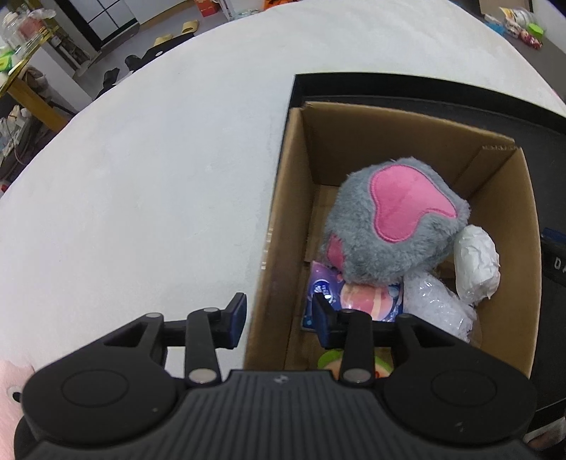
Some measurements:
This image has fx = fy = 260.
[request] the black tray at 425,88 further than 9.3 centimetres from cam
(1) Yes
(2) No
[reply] (1)
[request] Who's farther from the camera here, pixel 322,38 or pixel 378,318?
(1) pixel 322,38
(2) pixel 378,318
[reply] (1)
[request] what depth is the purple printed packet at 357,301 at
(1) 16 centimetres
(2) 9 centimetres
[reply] (1)
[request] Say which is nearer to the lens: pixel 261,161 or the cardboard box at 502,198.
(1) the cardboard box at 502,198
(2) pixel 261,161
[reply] (1)
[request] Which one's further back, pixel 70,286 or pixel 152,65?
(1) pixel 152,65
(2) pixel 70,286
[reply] (1)
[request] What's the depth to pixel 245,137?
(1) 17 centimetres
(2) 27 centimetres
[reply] (2)
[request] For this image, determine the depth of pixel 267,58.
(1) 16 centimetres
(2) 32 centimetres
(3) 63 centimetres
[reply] (2)
